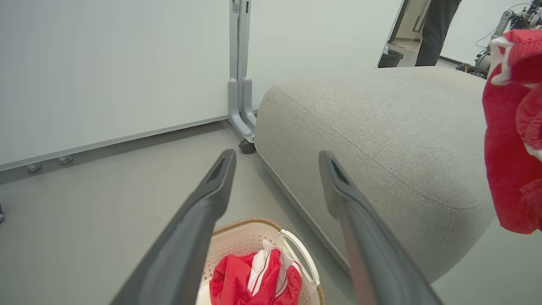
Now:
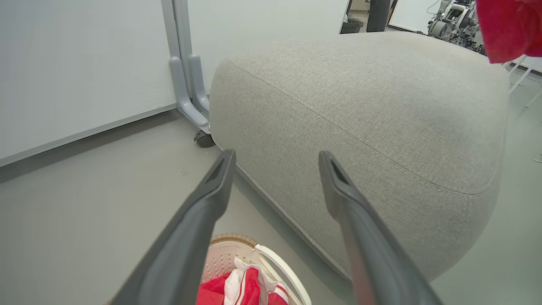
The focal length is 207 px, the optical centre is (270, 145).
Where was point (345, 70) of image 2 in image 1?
[369, 103]
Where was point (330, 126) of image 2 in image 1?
[348, 145]
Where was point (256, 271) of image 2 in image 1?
[279, 252]
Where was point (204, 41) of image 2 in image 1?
[256, 67]
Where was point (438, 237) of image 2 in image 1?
[425, 239]
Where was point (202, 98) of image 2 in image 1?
[249, 113]
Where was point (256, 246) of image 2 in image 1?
[282, 230]
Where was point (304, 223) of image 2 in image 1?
[321, 221]
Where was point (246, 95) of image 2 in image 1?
[287, 115]
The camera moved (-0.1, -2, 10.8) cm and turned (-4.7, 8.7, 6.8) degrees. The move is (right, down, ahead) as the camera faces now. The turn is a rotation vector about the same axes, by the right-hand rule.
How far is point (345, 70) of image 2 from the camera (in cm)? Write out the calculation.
Match in image 1: (369, 103)
Lens distortion: small
Without the rotation = (369, 103) rotated by (4.7, -8.7, -6.8) degrees = (328, 79)
Disparity in x = 328 − 345 = -17 px
Pixels from centre = 328 − 270 = 58 px
Depth = (focal length × move right − pixels from centre × move ahead) ÷ disparity = (207 × (-0.1) − 58 × 10.8) ÷ (-17) = (-20.7 − 626.4) ÷ (-17) = -647.1 ÷ (-17) = 38.1 cm
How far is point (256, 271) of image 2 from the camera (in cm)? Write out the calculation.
Match in image 1: (279, 252)
Lens distortion: small
Without the rotation = (279, 252) rotated by (4.7, -8.7, -6.8) degrees = (259, 231)
Disparity in y = 231 − 271 = -40 px
Pixels from centre = 231 − 145 = 86 px
Depth = (focal length × move down − pixels from centre × move ahead) ÷ disparity = (207 × (-2) − 86 × 10.8) ÷ (-40) = (-414 − 928.8) ÷ (-40) = -1342.8 ÷ (-40) = 33.6 cm
